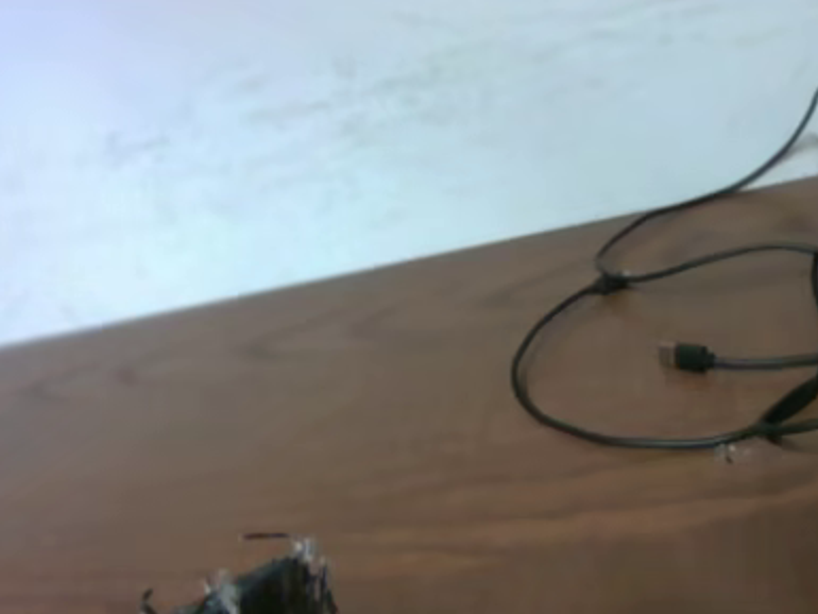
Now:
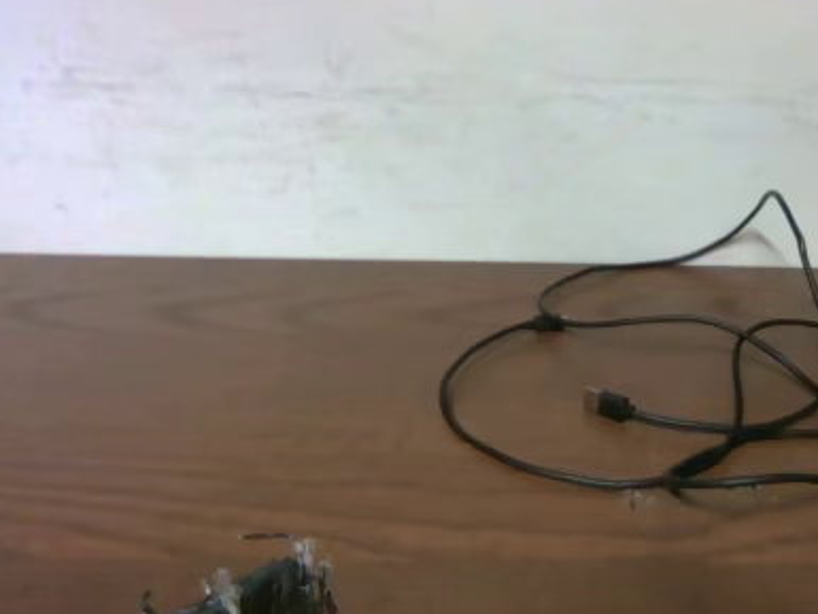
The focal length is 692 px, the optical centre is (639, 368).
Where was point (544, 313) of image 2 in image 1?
[605, 273]
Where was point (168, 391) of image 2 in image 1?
[260, 427]
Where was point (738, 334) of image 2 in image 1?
[813, 252]
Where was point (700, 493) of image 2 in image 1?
[799, 436]
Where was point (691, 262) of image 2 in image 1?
[751, 185]
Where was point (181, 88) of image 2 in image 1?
[211, 128]
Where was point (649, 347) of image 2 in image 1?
[719, 286]
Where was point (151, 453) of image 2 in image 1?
[253, 491]
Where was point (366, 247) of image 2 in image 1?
[419, 245]
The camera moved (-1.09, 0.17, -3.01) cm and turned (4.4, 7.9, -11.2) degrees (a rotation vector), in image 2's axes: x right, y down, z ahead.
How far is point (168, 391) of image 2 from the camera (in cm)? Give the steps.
Match in image 1: (260, 427)
Lens distortion: small
Corrected for the turn = (260, 427) rotated by (-4.4, -7.9, 11.2) degrees = (112, 396)
Parallax in x = 112 − 168 = -56 px
Pixels from centre = 112 − 639 = -527 px
Depth = (focal length × move right − pixels from centre × move ahead) ÷ parallax = (692 × (-1.09) − (-527) × (-3.01)) ÷ (-56) = (-754.28 − 1586.27) ÷ (-56) = -2340.55 ÷ (-56) = 41.8 cm
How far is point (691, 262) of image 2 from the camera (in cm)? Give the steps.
Match in image 1: (751, 185)
Lens distortion: small
Corrected for the turn = (751, 185) rotated by (-4.4, -7.9, 11.2) degrees = (681, 258)
Parallax in x = 681 − 691 = -10 px
Pixels from centre = 681 − 639 = 42 px
Depth = (focal length × move right − pixels from centre × move ahead) ÷ parallax = (692 × (-1.09) − 42 × (-3.01)) ÷ (-10) = (-754.28 − (-126.42)) ÷ (-10) = -627.86 ÷ (-10) = 62.8 cm
